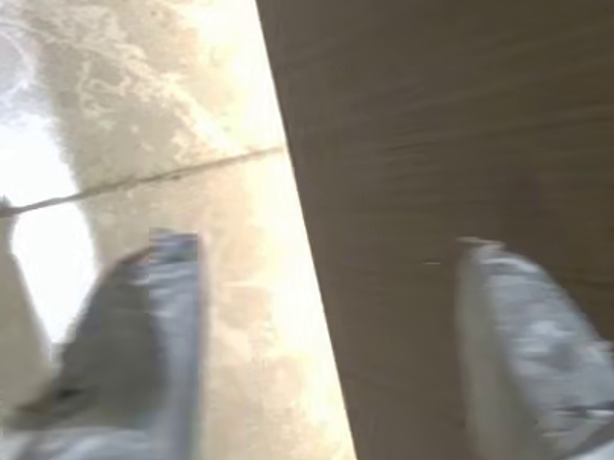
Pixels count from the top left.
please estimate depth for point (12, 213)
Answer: About 531mm.
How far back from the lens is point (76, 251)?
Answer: About 540mm.
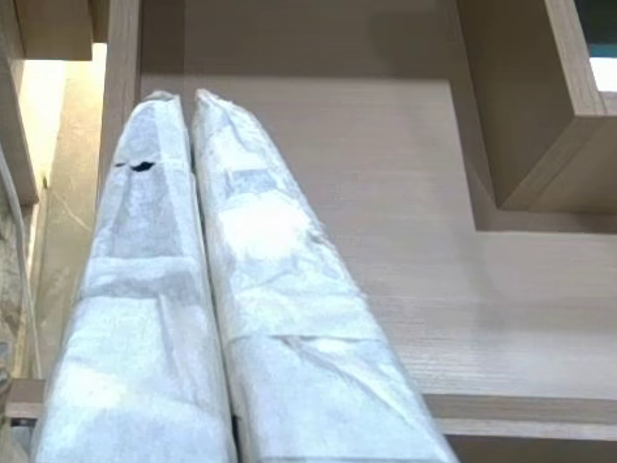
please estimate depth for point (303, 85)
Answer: About 630mm.
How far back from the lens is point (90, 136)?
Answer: About 858mm.
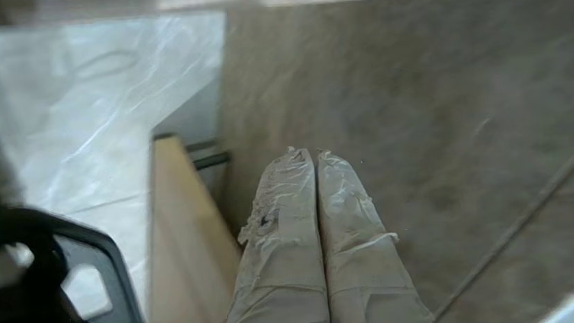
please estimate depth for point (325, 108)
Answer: About 508mm.
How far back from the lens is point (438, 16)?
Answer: About 358mm.
